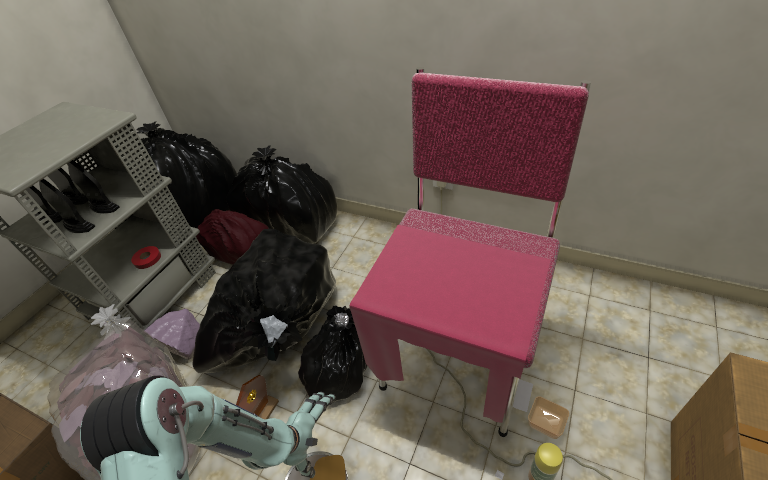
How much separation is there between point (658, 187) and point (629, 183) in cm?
8.3

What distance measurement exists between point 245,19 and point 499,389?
5.006ft

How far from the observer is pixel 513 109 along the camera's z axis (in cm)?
102.2

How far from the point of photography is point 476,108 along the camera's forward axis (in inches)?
41.68

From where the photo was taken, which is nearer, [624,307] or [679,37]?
[679,37]

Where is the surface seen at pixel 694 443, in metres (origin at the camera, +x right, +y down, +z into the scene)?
(0.767, 0.503, 1.065)

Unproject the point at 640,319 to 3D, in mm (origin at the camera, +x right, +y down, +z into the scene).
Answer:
(900, 279, 1514)

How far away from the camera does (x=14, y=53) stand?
1.574 m

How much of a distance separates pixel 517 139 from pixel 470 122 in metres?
0.123

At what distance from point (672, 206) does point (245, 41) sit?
5.359 feet

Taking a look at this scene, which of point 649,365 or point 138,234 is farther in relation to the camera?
point 138,234

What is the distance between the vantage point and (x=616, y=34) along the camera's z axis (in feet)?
3.750

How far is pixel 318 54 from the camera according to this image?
1568 mm

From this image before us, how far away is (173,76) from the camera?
1969mm

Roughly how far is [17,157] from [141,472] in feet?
3.914

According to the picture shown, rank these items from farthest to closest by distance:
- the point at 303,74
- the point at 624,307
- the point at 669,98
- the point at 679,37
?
1. the point at 303,74
2. the point at 624,307
3. the point at 669,98
4. the point at 679,37

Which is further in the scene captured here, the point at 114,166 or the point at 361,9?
the point at 114,166

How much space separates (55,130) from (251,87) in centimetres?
72.5

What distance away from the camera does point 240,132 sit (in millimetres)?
2038

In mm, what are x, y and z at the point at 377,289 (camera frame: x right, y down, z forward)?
(-17, 130, 1129)

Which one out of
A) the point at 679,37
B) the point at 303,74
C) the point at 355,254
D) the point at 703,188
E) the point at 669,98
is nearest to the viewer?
the point at 679,37

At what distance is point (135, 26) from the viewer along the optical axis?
185.6 cm

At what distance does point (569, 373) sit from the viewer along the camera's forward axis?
140.0 cm
